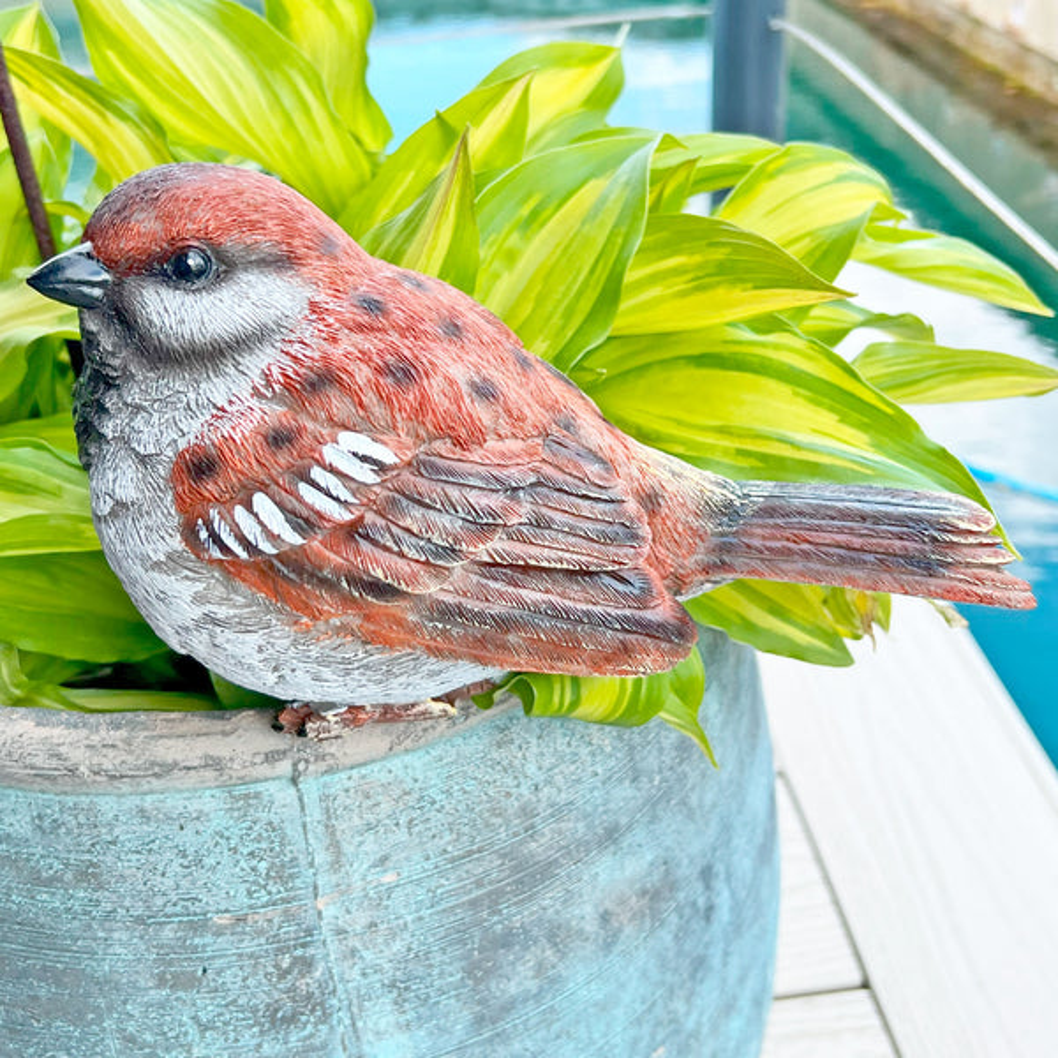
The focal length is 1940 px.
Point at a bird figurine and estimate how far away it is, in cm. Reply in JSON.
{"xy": [409, 473], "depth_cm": 43.1}
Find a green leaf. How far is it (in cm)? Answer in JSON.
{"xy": [764, 411], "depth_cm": 52.8}
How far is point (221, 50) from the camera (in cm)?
57.1
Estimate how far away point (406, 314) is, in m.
0.442
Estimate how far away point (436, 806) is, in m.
0.477
